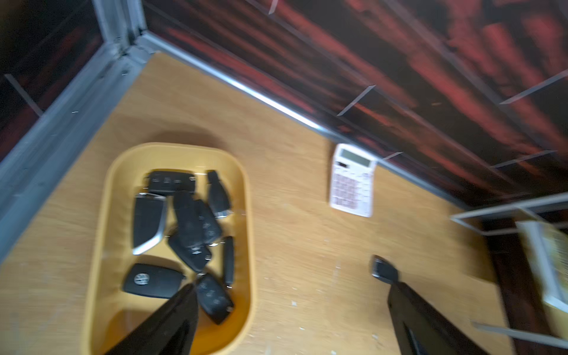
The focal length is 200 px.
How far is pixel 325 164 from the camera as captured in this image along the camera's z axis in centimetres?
50.2

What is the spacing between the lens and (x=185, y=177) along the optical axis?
32.5cm

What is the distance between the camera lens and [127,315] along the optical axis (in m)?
0.246

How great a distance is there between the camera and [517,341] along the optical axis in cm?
60.5

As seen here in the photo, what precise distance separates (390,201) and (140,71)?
2.129 ft

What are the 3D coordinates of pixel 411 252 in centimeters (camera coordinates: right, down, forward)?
(32.7, 18.6, 54.3)

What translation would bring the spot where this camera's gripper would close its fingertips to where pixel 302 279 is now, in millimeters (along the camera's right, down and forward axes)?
(21, 125, 280)

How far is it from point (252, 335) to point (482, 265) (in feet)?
2.746

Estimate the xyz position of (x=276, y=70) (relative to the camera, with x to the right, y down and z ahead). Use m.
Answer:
(-0.030, -0.216, 0.420)

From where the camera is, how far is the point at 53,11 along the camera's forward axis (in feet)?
0.938

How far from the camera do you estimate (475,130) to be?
18.40 inches

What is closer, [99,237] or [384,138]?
[99,237]

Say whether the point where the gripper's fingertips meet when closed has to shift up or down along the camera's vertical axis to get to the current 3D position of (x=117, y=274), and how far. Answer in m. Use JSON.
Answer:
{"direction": "down", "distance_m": 0.061}

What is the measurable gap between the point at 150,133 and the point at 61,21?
0.186m

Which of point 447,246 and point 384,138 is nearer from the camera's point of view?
point 384,138

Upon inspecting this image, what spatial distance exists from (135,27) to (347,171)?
51.0cm

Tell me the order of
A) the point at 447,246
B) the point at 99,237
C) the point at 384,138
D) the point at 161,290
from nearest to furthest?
the point at 99,237 < the point at 161,290 < the point at 384,138 < the point at 447,246

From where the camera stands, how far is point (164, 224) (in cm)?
28.9

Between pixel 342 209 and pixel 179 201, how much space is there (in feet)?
1.081

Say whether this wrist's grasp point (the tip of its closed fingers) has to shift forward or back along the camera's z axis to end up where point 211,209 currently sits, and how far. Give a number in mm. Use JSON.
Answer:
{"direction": "forward", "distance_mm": 233}

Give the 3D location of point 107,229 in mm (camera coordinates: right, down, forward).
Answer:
(-221, 56, 240)

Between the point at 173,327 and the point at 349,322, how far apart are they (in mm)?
405

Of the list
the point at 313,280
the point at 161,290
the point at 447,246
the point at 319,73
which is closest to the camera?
the point at 161,290

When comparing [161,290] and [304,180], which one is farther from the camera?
[304,180]

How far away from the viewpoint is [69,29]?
312 mm

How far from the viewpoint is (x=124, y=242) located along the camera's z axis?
0.873 feet

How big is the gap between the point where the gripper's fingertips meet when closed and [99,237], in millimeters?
246
